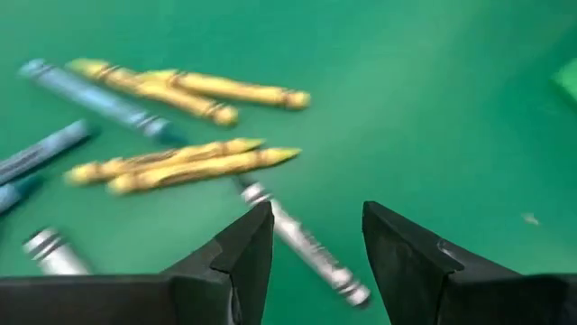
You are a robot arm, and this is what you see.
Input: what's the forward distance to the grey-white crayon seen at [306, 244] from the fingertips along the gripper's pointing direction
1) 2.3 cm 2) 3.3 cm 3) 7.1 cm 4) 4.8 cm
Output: 2
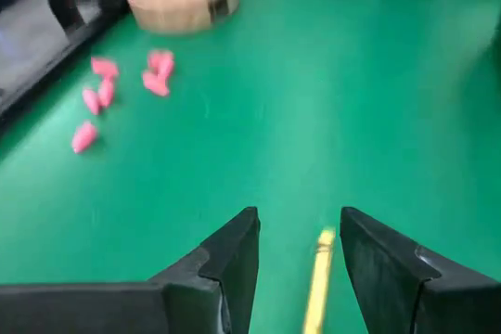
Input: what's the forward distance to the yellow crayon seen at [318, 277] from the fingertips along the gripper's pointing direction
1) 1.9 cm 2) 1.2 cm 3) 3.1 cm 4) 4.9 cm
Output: 4
